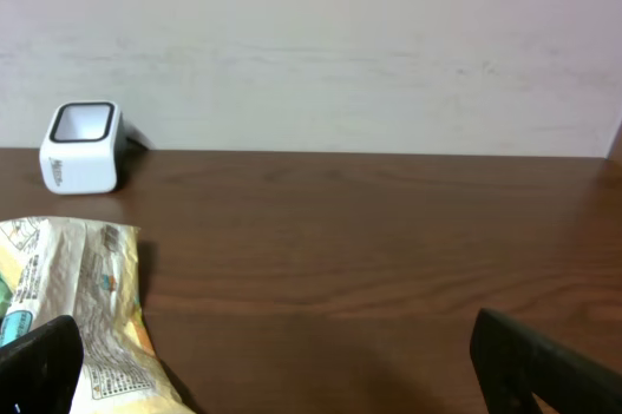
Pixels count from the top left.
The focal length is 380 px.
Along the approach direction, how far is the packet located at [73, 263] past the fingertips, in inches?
6.1

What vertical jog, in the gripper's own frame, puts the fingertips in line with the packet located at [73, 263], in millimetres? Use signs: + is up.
-74

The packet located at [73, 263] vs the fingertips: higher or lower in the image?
higher

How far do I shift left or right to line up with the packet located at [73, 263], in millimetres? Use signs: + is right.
-139

